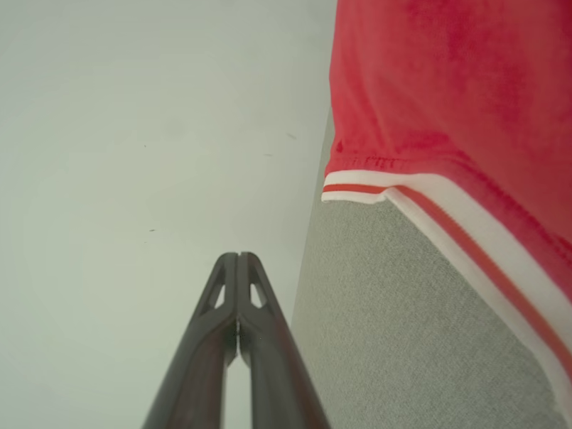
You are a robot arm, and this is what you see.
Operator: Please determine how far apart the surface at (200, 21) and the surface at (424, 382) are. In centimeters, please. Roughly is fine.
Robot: around 49 cm
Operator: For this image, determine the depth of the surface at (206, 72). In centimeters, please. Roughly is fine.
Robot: around 51 cm
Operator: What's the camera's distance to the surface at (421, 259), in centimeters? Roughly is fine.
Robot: around 21 cm
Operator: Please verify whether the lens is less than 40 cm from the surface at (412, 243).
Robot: yes
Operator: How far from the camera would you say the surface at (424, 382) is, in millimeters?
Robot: around 203 mm
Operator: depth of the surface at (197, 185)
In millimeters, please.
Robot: around 592 mm
